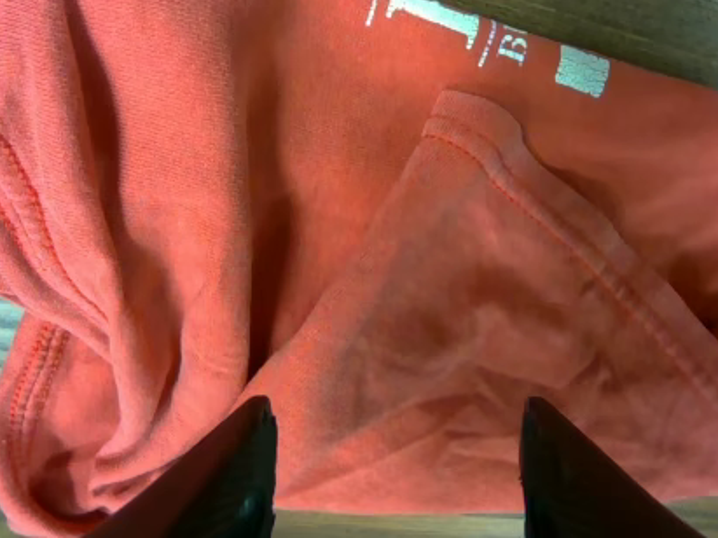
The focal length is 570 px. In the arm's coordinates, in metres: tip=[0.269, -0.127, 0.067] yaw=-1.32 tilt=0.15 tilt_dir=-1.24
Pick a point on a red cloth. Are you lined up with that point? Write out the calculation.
Red cloth: at (341, 203)
Spot straight below the gripper: (366, 263)
Gap right in the picture ≈ -0.005 m
Gap up in the picture ≈ 0.012 m
Picture right, in the arm's axes = (cos(yaw), sin(yaw)) = (cos(-1.32), sin(-1.32)) = (0.248, -0.969)
Picture up, in the arm's axes = (-sin(yaw), cos(yaw)) = (0.969, 0.248)
Move = gap right × picture right + gap up × picture up = -0.005 × (0.248, -0.969) + 0.012 × (0.969, 0.248) = (0.010, 0.008) m
Target = tip + move = (0.269, -0.127) + (0.010, 0.008) = (0.279, -0.119) m
Length of the move = √(0.010² + 0.008²) = 0.013 m
Lined up (within 0.02 m)? 0.013 < 0.02, so yes
